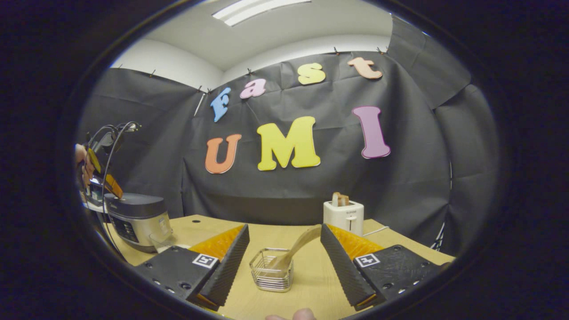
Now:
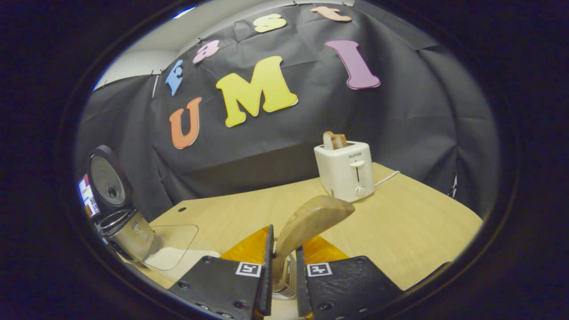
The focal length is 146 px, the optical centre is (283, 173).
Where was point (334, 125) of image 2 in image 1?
[344, 186]
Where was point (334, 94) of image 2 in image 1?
[349, 161]
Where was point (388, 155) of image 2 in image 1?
[383, 213]
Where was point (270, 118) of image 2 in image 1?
[295, 172]
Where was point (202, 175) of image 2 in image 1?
[224, 201]
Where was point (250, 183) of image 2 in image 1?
[263, 219]
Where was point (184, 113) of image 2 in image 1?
[222, 143]
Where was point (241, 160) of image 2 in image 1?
[262, 199]
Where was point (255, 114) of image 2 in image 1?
[284, 165]
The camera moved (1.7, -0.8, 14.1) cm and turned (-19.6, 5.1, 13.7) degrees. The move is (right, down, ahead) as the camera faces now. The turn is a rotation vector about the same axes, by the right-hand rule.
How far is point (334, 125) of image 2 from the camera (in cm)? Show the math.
Same point in image 1: (344, 186)
Lens distortion: too large to triangulate
Depth ≈ 52.8 cm
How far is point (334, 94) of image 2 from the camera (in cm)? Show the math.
Same point in image 1: (349, 161)
Lens distortion: too large to triangulate
Depth ≈ 47.0 cm
